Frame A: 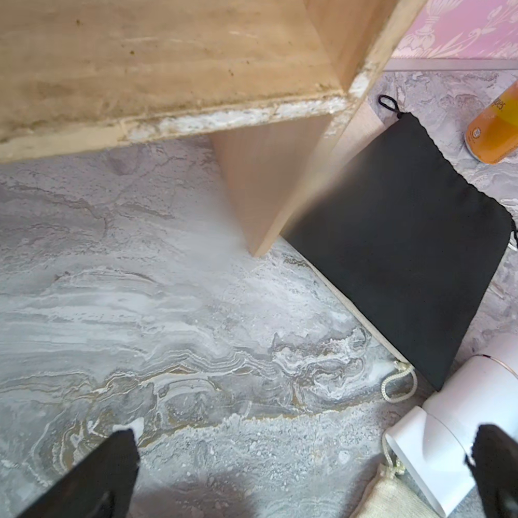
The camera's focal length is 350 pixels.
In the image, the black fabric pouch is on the right.
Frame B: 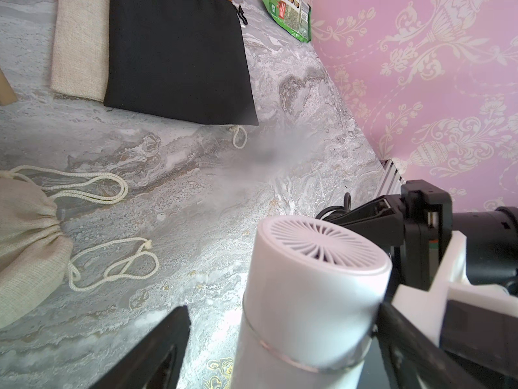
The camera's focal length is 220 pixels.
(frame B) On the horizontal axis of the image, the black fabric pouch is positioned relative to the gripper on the left.
